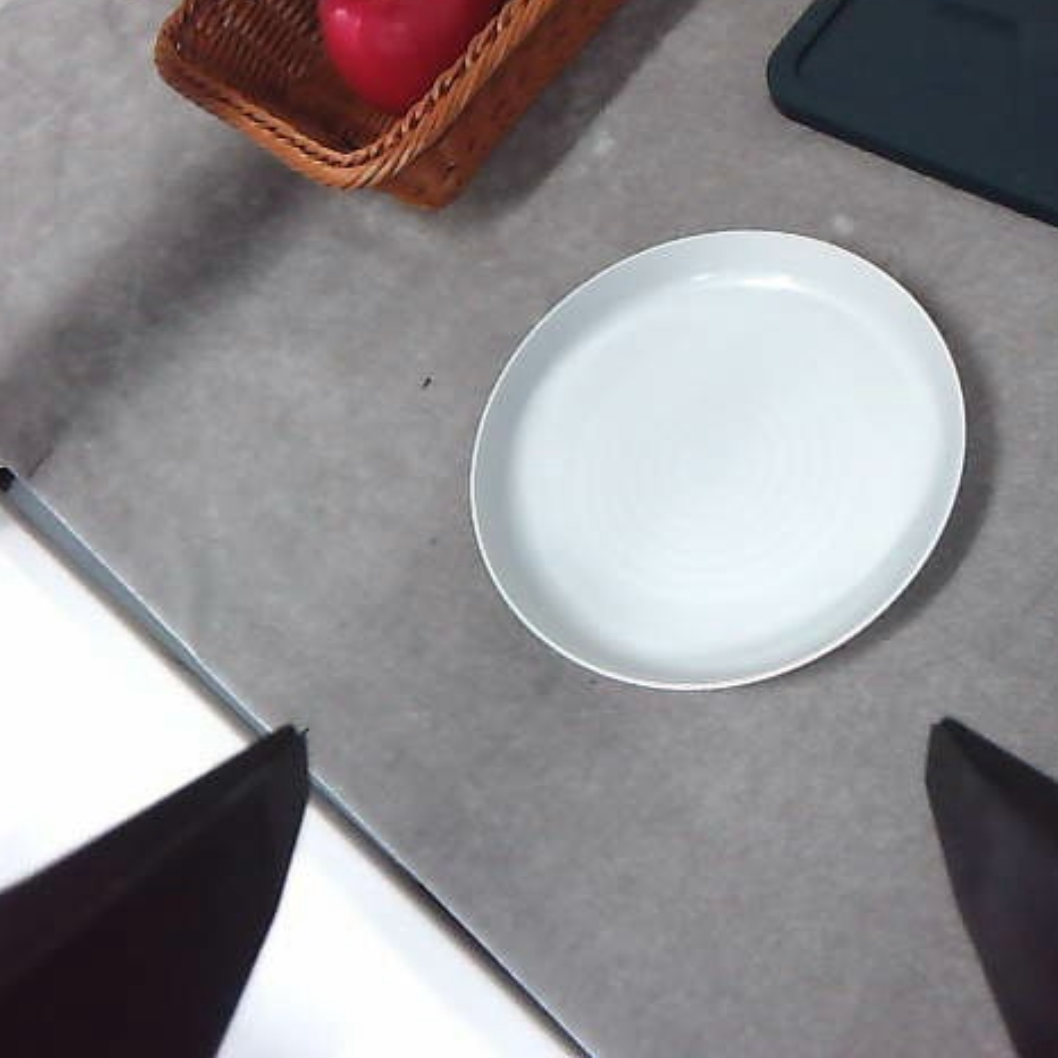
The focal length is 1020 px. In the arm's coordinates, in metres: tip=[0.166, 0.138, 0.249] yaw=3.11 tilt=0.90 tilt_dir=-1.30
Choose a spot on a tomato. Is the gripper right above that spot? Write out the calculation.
Tomato: at (396, 23)
Going straight down, the gripper lands at: (874, 930)
Error right in the image ≈ -0.159 m
Error up in the image ≈ 0.374 m
Image right, in the arm's axes = (cos(yaw), sin(yaw)) = (cos(3.11), sin(3.11)) = (-1.000, 0.032)
Image up, in the arm's axes = (-sin(yaw), cos(yaw)) = (-0.032, -1.000)
Move = error right × image right + error up × image up = -0.159 × (-1.000, 0.032) + 0.374 × (-0.032, -1.000) = (0.147, -0.379) m
Target = tip + move = (0.166, 0.138) + (0.147, -0.379) = (0.313, -0.241) m
Distance to move = √(0.147² + (-0.379)²) = 0.407 m
Lined up (within 0.02 m)? 0.407 ≥ 0.02, so no
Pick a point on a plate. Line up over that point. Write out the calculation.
Plate: at (718, 450)
Going straight down, the gripper lands at: (874, 930)
Error right in the image ≈ -0.037 m
Error up in the image ≈ 0.169 m
Image right, in the arm's axes = (cos(yaw), sin(yaw)) = (cos(3.11), sin(3.11)) = (-1.000, 0.032)
Image up, in the arm's axes = (-sin(yaw), cos(yaw)) = (-0.032, -1.000)
Move = error right × image right + error up × image up = -0.037 × (-1.000, 0.032) + 0.169 × (-0.032, -1.000) = (0.032, -0.170) m
Target = tip + move = (0.166, 0.138) + (0.032, -0.170) = (0.198, -0.032) m
Distance to move = √(0.032² + (-0.170)²) = 0.173 m
Lined up before the move (within 0.02 m)? 0.173 ≥ 0.02, so no
